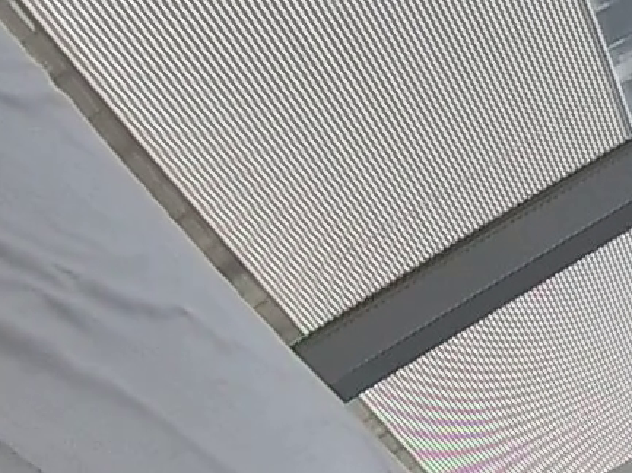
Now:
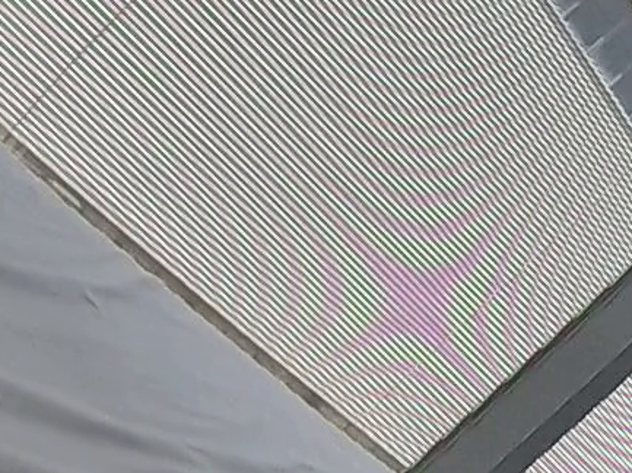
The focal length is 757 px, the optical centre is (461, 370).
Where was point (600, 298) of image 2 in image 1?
[524, 206]
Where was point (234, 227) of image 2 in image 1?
[162, 59]
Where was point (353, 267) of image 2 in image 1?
[278, 124]
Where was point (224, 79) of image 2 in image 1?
out of view
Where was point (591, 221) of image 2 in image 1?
[530, 126]
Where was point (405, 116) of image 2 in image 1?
out of view
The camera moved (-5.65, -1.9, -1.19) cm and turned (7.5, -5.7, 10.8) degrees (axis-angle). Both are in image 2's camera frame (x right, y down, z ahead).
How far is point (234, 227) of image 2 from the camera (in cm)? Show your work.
In image 1: (162, 59)
Lens distortion: too large to triangulate
Depth by eye ≈ 121.5 cm
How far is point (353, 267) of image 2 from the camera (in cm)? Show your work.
In image 1: (278, 124)
Lens distortion: too large to triangulate
Depth by eye ≈ 133.8 cm
